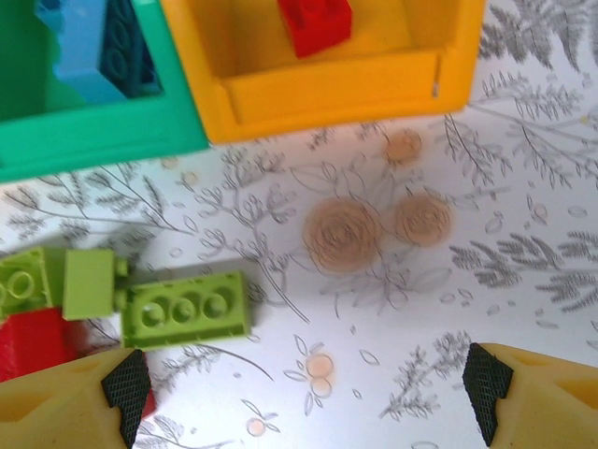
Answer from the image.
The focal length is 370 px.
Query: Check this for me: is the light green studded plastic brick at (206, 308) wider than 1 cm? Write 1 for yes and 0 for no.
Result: 1
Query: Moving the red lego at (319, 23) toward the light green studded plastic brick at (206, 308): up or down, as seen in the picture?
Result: Down
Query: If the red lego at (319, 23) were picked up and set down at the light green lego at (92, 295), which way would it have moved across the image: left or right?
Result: Left
